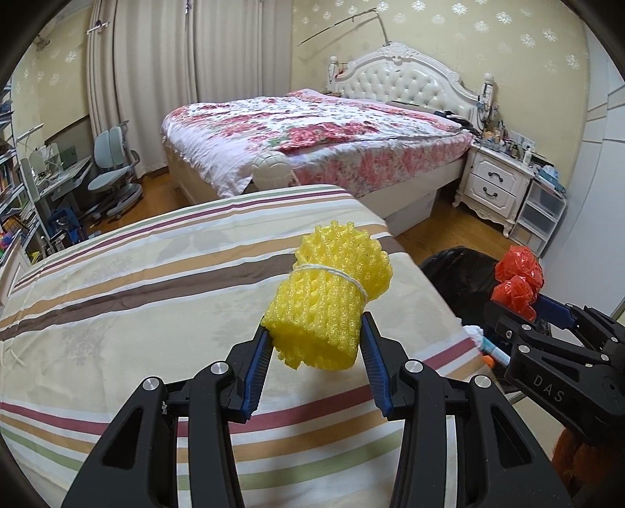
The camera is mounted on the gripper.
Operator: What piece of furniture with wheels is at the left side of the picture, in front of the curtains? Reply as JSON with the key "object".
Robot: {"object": "office chair"}
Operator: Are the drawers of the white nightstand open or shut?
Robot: The nightstand's drawers are shut.
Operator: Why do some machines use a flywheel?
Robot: A flywheel stores rotational energy and helps keep the machine's speed steady.
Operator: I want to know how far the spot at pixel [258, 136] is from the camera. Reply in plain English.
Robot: Around 24.8 inches.
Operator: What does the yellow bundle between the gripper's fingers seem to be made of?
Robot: Soft plastic foam netting
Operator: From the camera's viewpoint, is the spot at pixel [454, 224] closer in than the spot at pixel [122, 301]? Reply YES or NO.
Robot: NO
